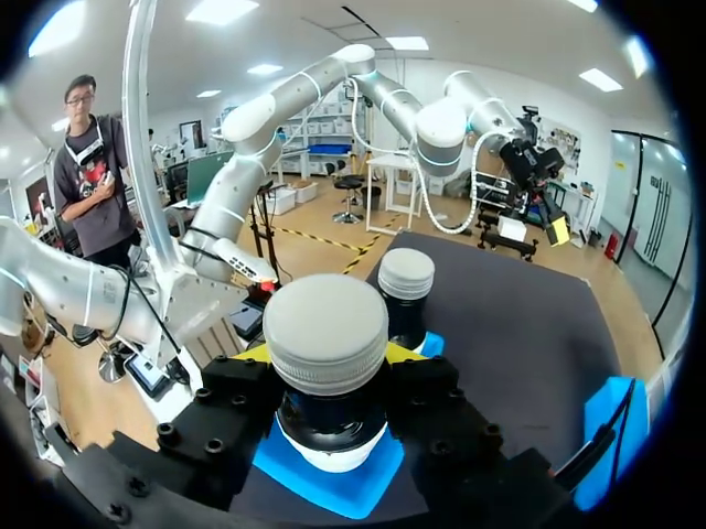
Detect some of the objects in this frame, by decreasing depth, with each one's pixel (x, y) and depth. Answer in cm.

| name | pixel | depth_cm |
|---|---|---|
| white storage box | [314, 166] | 444.2 |
| white storage box | [343, 127] | 384.6 |
| white storage box | [436, 186] | 367.8 |
| white table | [305, 165] | 355.2 |
| white storage box | [404, 187] | 339.5 |
| white storage box | [308, 193] | 322.7 |
| white storage box | [280, 201] | 281.8 |
| black stool | [351, 184] | 246.6 |
| white table | [389, 163] | 203.5 |
| white storage box | [510, 228] | 196.4 |

